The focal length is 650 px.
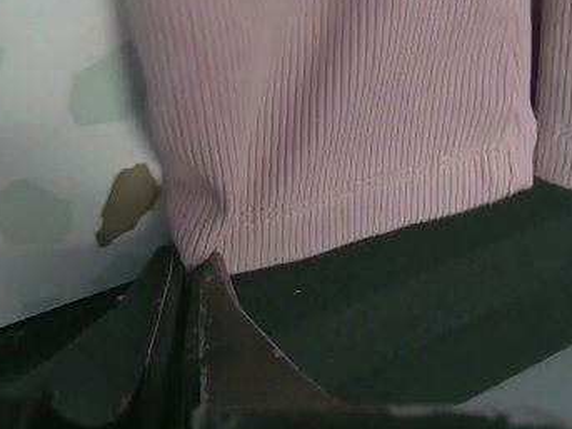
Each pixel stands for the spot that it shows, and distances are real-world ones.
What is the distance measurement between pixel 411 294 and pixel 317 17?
0.350 ft

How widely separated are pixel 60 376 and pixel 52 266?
2.46 inches

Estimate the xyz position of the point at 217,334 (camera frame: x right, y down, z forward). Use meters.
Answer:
(-0.010, 0.017, 0.095)

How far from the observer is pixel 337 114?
0.454ft

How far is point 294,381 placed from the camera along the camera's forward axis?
0.264 feet

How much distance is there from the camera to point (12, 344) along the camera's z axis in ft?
0.462

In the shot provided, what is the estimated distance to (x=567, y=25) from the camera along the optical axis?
0.149m

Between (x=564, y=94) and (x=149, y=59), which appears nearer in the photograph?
(x=149, y=59)

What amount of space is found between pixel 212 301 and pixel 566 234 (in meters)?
0.169

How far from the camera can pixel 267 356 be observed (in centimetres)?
8.8

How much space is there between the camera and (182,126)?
0.120 meters

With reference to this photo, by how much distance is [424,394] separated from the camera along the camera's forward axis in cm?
24.7

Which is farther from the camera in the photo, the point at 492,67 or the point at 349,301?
the point at 349,301

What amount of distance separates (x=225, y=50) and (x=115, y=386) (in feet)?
0.210

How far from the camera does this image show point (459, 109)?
15.1 centimetres

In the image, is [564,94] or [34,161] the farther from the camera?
[564,94]

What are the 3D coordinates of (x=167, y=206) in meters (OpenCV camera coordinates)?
(-0.026, -0.002, 0.141)

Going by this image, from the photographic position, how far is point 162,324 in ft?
0.324

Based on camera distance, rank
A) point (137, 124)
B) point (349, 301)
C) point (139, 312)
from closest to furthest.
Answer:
point (139, 312)
point (137, 124)
point (349, 301)

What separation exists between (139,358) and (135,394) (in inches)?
0.49

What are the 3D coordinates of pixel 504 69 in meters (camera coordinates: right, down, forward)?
(0.049, -0.033, 0.149)

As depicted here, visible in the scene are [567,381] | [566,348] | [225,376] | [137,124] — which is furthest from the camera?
[567,381]

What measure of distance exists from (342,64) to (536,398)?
0.228 metres
